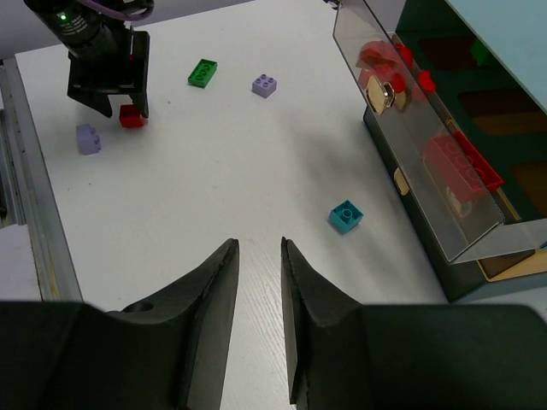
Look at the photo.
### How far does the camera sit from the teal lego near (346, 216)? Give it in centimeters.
46.0

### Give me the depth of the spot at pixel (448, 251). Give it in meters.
0.268

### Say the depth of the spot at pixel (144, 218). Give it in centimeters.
45.0

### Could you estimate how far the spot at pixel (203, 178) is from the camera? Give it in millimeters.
492

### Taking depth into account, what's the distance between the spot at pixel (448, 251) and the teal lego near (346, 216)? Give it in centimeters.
19.8

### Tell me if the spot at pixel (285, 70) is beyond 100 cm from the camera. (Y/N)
N

